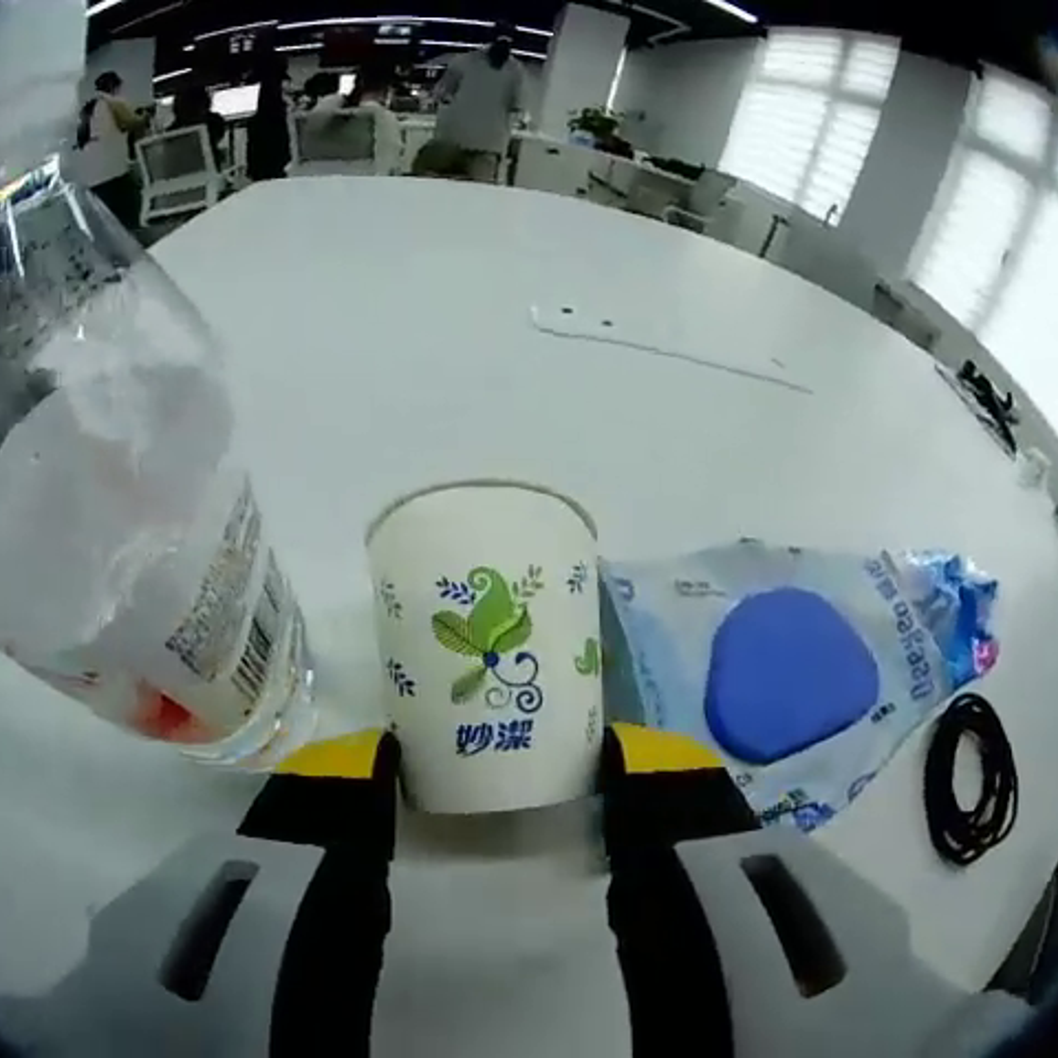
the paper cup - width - 0.051 m
